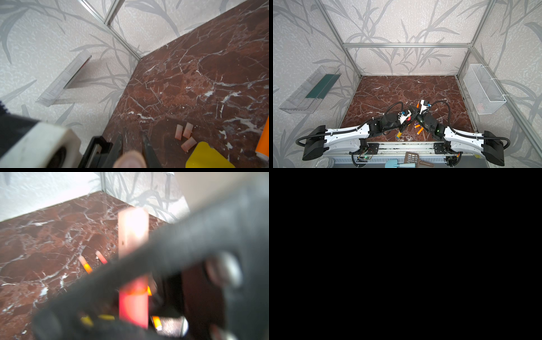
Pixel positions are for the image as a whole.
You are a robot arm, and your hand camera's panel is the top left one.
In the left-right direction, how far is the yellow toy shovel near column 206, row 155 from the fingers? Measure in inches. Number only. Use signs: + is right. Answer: +6.2
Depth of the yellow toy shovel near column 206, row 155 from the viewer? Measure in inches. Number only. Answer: 7.6
